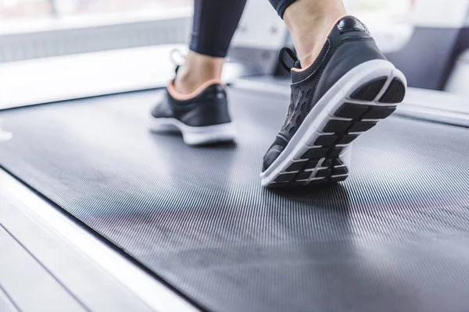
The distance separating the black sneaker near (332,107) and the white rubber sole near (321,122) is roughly 2.7 centimetres.
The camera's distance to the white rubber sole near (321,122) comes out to 88.3 centimetres.
